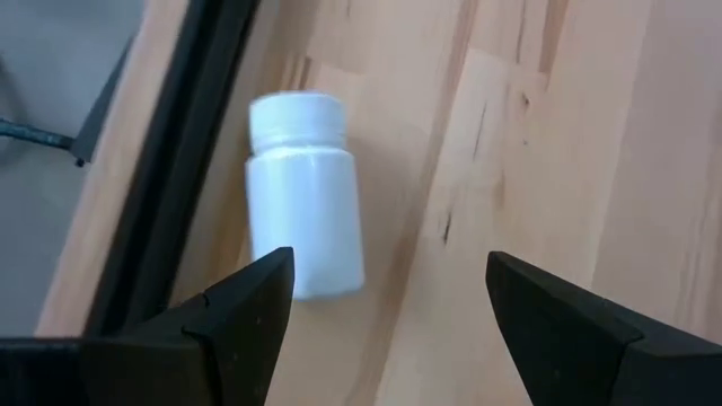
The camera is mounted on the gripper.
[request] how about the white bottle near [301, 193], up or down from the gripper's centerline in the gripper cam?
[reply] up
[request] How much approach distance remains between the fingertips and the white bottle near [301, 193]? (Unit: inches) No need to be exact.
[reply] 1
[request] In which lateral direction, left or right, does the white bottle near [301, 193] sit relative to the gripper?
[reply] left
